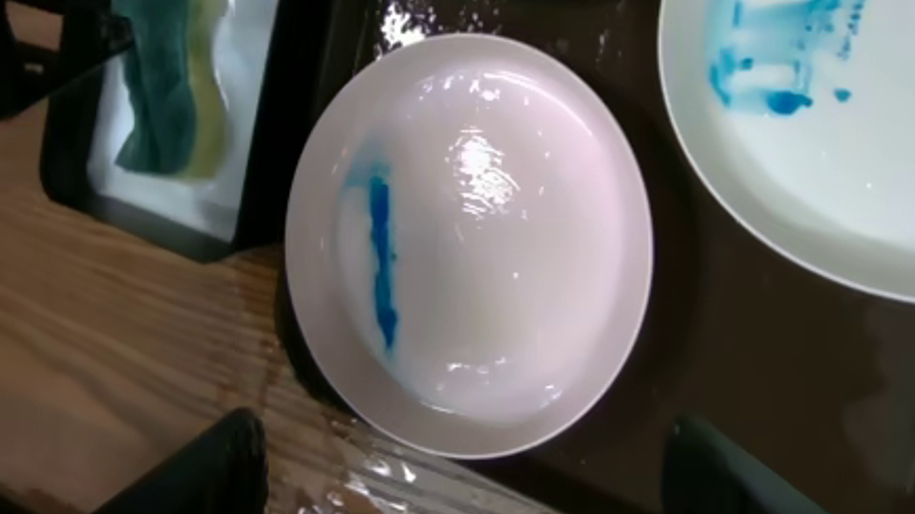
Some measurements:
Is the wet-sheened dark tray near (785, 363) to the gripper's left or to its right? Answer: right
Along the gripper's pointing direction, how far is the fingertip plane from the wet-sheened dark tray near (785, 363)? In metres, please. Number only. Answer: 0.129
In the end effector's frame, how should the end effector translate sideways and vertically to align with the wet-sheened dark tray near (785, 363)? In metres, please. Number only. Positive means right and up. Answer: [0.118, -0.090]
